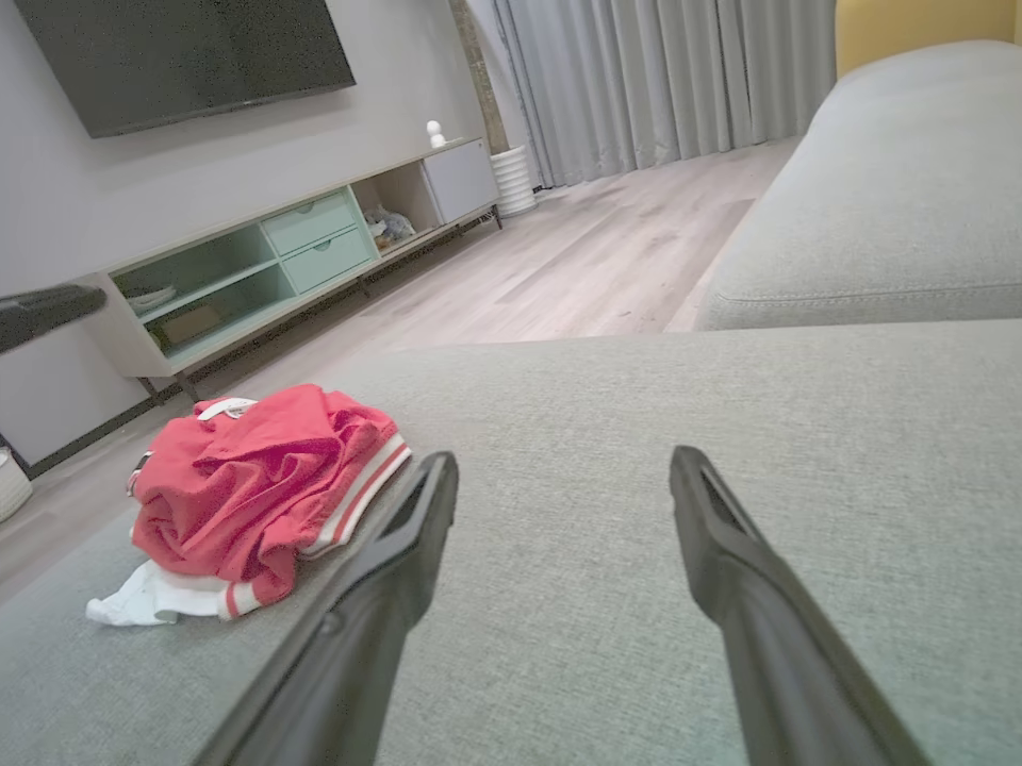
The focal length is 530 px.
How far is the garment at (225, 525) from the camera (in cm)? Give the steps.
Physical span ≈ 15.2 cm
Opposite edges: (153, 623), (323, 392)
Span in pixels = √((323 − 153)² + (623 − 392)²) = 287 px
Distance = focal length × physical span ÷ span in pixels = 530 × 15.2 ÷ 287 = 28.1 cm
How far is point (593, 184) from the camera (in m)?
3.36
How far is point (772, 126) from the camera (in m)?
3.00
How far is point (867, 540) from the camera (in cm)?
17.4
